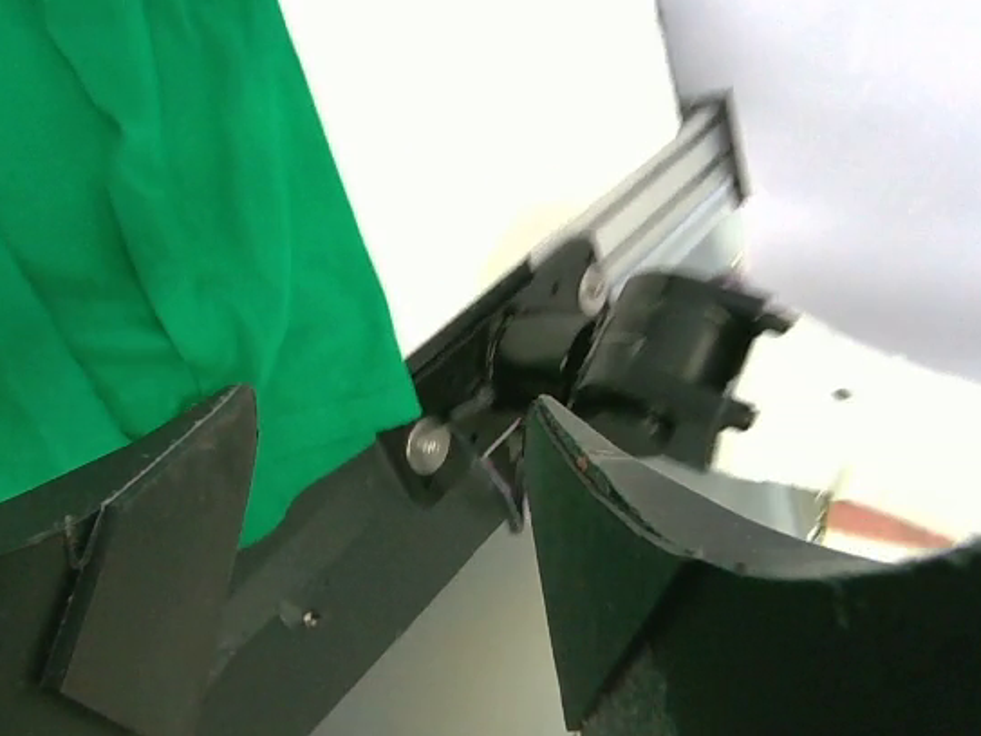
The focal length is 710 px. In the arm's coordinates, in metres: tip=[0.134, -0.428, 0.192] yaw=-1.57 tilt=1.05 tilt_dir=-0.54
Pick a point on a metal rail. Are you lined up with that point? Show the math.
Metal rail: pixel (651, 192)
Spot straight below the gripper: (114, 351)
Offset right in the image: about 0.374 m
Offset up in the image: about 0.099 m
Image right, in the arm's axes = (cos(yaw), sin(yaw)) = (cos(-1.57), sin(-1.57)) = (0.001, -1.000)
Image up, in the arm's axes = (-sin(yaw), cos(yaw)) = (1.000, 0.001)
Move = offset right * image right + offset up * image up = 0.374 * (0.001, -1.000) + 0.099 * (1.000, 0.001) = (0.099, -0.374) m
Target = tip + move = (0.134, -0.428) + (0.099, -0.374) = (0.233, -0.802) m
Distance to move = sqrt(0.099^2 + (-0.374)^2) = 0.387 m
Lined up (within 0.02 m)? 0.387 >= 0.02, so no
